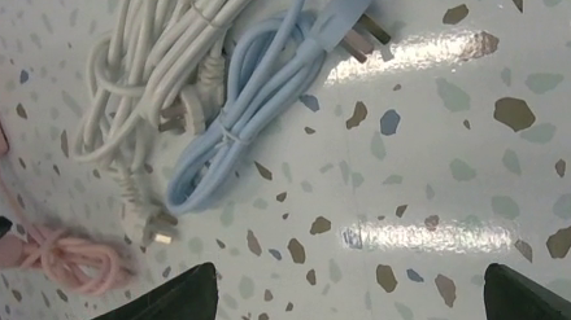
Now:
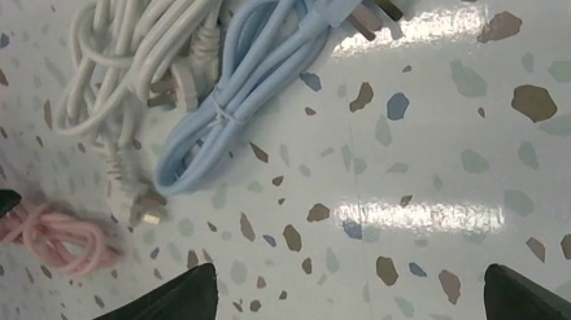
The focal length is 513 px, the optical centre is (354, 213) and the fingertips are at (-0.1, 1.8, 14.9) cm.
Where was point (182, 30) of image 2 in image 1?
[190, 60]
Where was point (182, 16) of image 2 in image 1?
[189, 47]
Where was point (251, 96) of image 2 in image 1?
[254, 117]
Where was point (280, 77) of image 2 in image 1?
[281, 99]
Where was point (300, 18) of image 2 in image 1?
[297, 45]
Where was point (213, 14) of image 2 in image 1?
[218, 44]
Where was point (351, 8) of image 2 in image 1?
[343, 34]
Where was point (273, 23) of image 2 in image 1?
[273, 51]
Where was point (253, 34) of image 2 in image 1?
[255, 61]
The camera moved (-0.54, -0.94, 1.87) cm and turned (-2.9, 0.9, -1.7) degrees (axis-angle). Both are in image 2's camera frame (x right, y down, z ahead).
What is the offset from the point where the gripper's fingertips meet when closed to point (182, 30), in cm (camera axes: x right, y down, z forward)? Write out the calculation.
Same point in image 1: (190, 60)
Lens distortion: small
Corrected for the turn = (190, 60) rotated by (2.9, -0.9, 1.7) degrees = (183, 25)
Disparity in y = 25 - 30 = -5 px, too small to triangulate
Depth by eye ≈ 29.1 cm
Right of the camera ≈ -9.9 cm
Down from the camera ≈ -10.5 cm
From the fingertips = (right, down, depth) - fingertips = (-9.9, -10.5, 29.1) - (-0.1, 1.8, 14.9) = (-9.8, -12.3, 14.2) cm
Would the fingertips close on that exact spot? no
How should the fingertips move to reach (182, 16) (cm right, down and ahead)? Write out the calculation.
Same point in image 1: (189, 47)
Lens distortion: small
Corrected for the turn = (189, 47) rotated by (2.9, -0.9, 1.7) degrees = (182, 12)
Disparity in y = 12 - 16 = -4 px, too small to triangulate
Depth by eye ≈ 28.8 cm
Right of the camera ≈ -9.8 cm
Down from the camera ≈ -11.2 cm
From the fingertips = (right, down, depth) - fingertips = (-9.8, -11.2, 28.8) - (-0.1, 1.8, 14.9) = (-9.7, -13.0, 13.9) cm
Would the fingertips close on that exact spot? no
